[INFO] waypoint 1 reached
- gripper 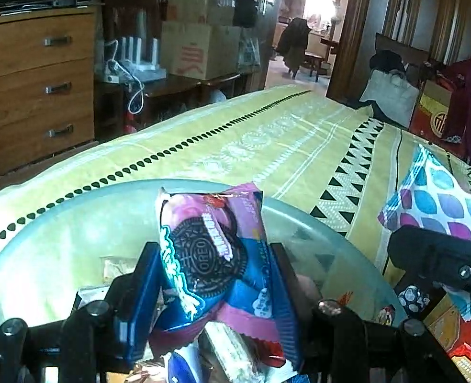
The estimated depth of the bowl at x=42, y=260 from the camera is 20.4 cm.
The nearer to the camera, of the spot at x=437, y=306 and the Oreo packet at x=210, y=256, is the Oreo packet at x=210, y=256.
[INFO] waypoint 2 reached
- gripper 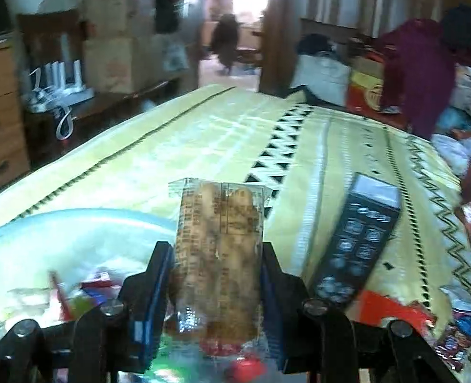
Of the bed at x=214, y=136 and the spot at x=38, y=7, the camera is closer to the bed at x=214, y=136.
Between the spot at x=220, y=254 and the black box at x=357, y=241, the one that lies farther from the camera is the black box at x=357, y=241.
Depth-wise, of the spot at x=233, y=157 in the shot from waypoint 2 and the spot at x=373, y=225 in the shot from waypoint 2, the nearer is the spot at x=373, y=225 in the shot from waypoint 2.
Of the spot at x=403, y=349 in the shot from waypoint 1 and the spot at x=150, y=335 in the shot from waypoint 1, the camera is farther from the spot at x=150, y=335 in the shot from waypoint 1.
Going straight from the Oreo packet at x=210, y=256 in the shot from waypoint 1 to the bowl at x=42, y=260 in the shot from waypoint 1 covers 19.0 cm.
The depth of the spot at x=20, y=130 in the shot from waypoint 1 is 81.9 cm.
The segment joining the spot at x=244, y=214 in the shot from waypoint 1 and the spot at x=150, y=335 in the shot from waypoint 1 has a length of 5.9 cm.
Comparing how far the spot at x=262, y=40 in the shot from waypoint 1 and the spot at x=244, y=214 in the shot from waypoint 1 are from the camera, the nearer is the spot at x=244, y=214 in the shot from waypoint 1.
